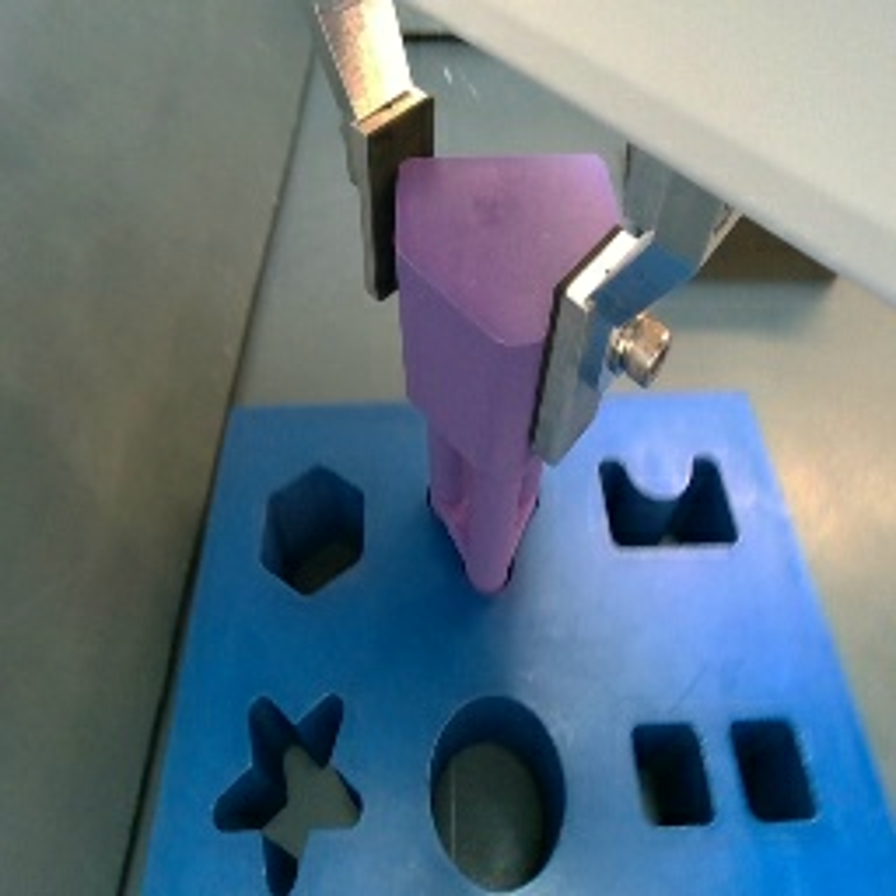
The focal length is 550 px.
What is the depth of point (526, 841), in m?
0.21
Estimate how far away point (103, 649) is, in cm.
21.8
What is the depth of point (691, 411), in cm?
23.7
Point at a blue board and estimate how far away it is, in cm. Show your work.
Pixel: (659, 652)
Endpoints: (187, 645), (831, 645)
Span in pixels = 831 - 187 = 644 px
Real span ≈ 22.8 cm
Depth = focal length × real span / span in pixels = 550 × 22.8 / 644 = 19.5 cm
